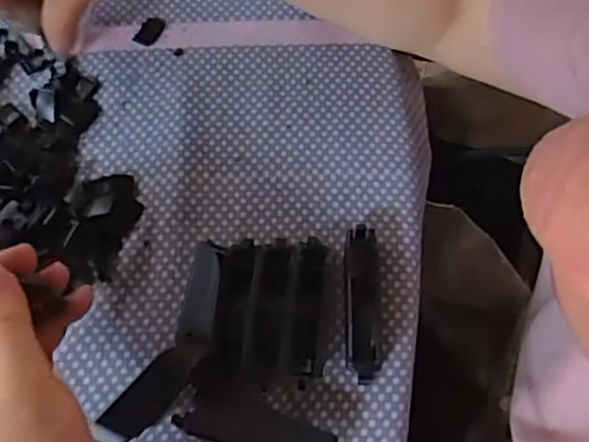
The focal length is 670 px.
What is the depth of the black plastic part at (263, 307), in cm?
33.8
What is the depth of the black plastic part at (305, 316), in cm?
34.0
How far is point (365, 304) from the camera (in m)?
0.332
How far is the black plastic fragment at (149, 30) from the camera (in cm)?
40.8
